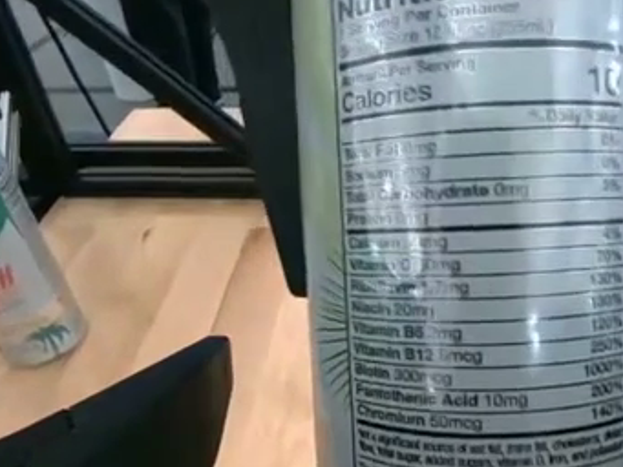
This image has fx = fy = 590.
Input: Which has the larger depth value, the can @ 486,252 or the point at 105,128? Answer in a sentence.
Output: Given the can @ 486,252 and the point at 105,128, the farther one from the lens is the point at 105,128.
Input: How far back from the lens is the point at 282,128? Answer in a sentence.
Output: Relative to the camera, the point at 282,128 sits at a depth of 10.3 cm.
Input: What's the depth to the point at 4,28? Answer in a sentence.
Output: The range from the camera to the point at 4,28 is 50.5 cm.
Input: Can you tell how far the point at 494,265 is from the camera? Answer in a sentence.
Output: In camera coordinates, the point at 494,265 has a depth of 7.4 cm.
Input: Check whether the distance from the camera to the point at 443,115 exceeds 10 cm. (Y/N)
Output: N
